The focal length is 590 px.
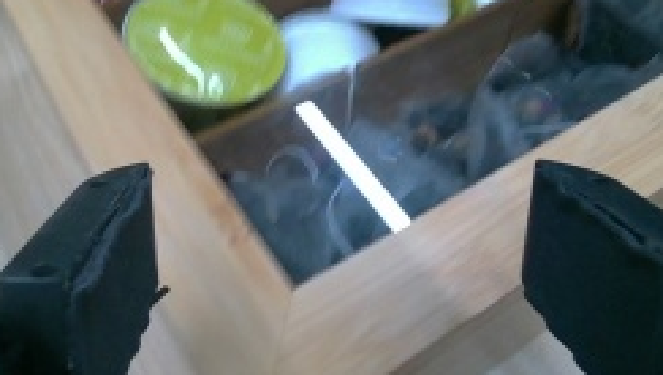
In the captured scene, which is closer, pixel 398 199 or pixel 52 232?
pixel 52 232

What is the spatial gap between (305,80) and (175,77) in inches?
1.68

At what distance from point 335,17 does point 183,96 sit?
0.230ft

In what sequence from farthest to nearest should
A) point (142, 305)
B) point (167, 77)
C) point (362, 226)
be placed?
point (167, 77), point (362, 226), point (142, 305)

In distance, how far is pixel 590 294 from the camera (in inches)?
3.28

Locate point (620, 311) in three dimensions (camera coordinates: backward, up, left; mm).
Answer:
(-77, -15, -36)

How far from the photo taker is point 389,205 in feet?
0.519

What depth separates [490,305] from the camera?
132mm

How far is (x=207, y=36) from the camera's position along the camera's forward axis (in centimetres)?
18.7

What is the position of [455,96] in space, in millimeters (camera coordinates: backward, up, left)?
(-206, 32, -42)

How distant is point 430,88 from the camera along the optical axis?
0.656 ft

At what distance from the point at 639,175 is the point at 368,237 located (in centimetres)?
6.6

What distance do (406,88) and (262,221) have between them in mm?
68

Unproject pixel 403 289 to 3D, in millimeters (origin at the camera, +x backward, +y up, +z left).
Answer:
(-133, -22, -16)

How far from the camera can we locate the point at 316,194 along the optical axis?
16.4cm

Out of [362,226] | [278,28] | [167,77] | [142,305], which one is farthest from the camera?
[278,28]

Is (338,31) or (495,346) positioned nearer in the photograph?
(495,346)

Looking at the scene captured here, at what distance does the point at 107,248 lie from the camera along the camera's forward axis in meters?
0.072

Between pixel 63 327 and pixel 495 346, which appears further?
pixel 495 346

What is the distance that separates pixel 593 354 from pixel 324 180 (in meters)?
0.093

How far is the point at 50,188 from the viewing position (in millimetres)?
233

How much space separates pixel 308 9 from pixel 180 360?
5.65 inches

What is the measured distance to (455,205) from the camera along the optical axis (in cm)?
14.3
